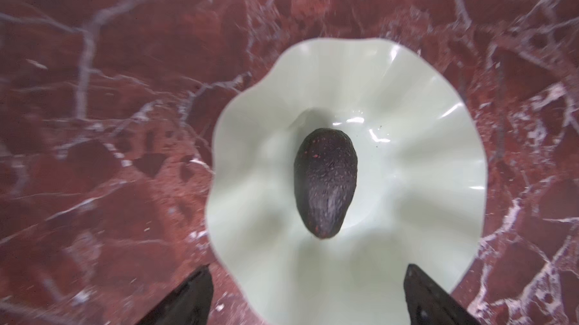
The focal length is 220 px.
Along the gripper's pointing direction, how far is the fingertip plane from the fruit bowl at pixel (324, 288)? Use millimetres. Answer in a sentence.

In the gripper's forward direction, the gap from the tips to the fruit bowl at pixel (324, 288) measures 58 millimeters.

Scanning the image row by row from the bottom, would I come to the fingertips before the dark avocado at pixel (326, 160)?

Yes.

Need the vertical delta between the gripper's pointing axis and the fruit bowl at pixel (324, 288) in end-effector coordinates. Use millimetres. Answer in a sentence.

From the hand camera's perspective, the fruit bowl at pixel (324, 288) is offset from the gripper centerline by 95 millimeters down.

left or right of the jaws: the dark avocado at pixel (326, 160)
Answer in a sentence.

Relative to the end effector, the dark avocado at pixel (326, 160) falls on the right.

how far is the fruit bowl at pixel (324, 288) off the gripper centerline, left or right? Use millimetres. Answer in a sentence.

The sideways correction needed to align the end effector with the fruit bowl at pixel (324, 288) is 17 millimeters to the right.

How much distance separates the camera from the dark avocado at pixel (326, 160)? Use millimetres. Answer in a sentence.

Seen from the camera, the dark avocado at pixel (326, 160) lies at a depth of 174 millimeters.

